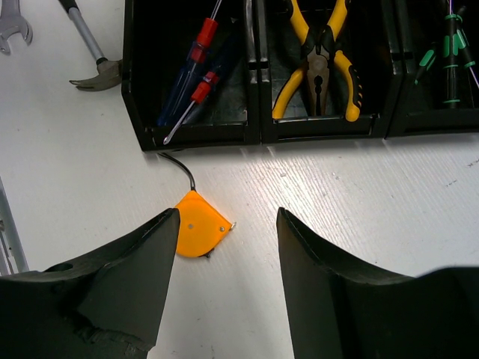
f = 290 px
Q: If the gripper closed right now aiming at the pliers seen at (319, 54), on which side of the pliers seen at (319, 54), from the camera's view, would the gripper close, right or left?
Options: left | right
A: left
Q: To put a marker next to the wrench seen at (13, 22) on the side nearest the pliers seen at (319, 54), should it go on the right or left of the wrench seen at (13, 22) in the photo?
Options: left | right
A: right
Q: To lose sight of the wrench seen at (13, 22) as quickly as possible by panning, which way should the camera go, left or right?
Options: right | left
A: right
